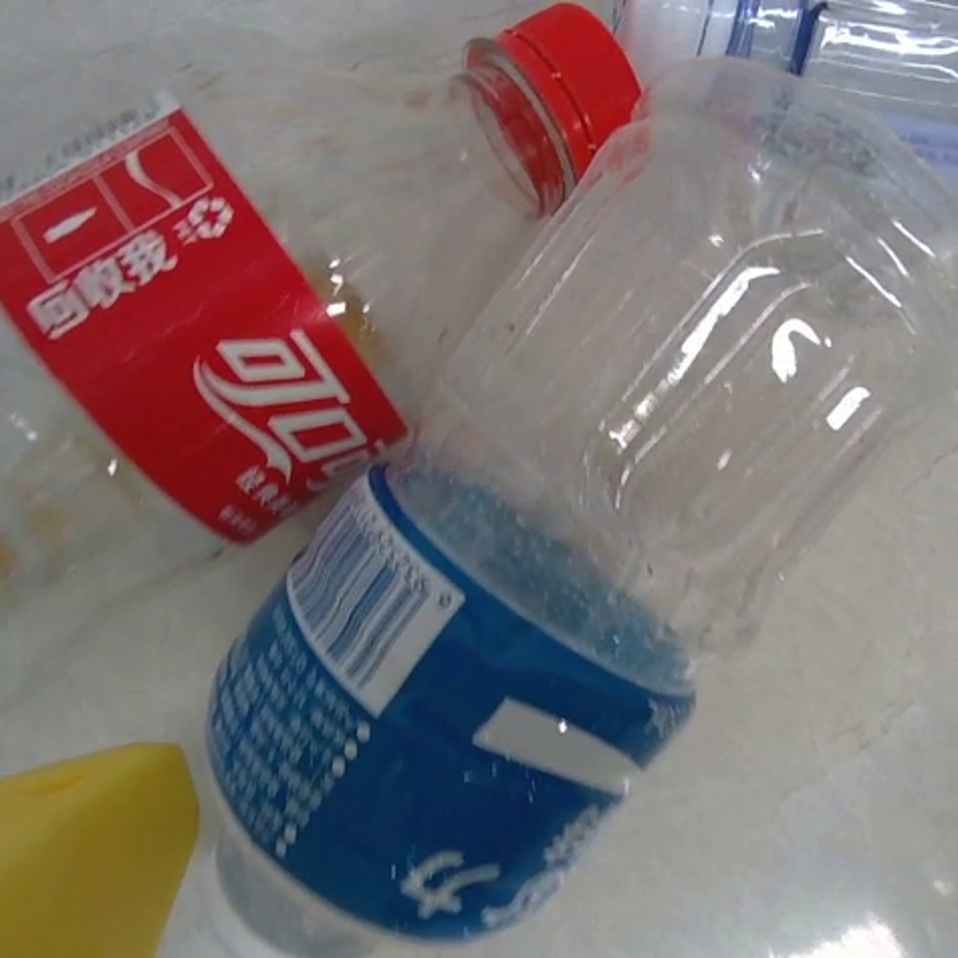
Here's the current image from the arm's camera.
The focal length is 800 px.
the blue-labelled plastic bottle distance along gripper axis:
6 mm.
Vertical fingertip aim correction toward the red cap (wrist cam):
Up.
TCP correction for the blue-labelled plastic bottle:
Left: 16 mm, then up: 9 mm.
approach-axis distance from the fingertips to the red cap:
70 mm.
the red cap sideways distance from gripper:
Left: 5 mm.
